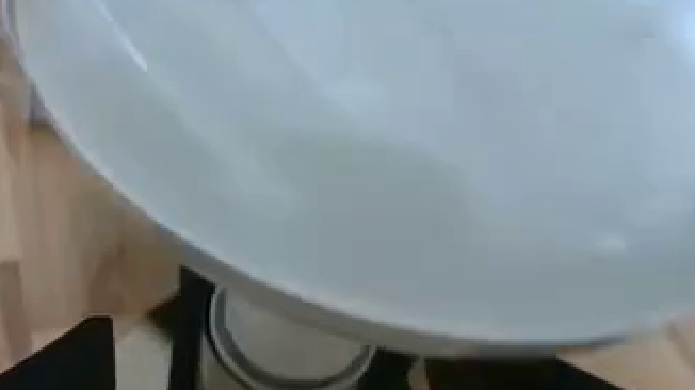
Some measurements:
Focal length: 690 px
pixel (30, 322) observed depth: 8.6 inches
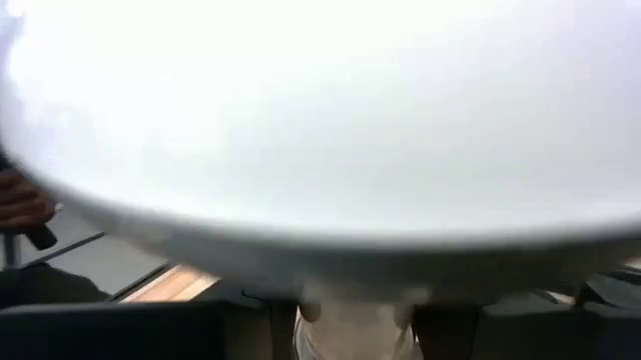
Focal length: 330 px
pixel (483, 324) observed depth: 2.3 inches
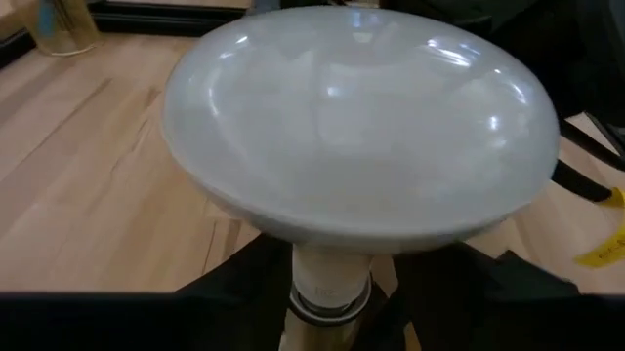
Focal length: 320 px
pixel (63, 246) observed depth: 9.5 inches
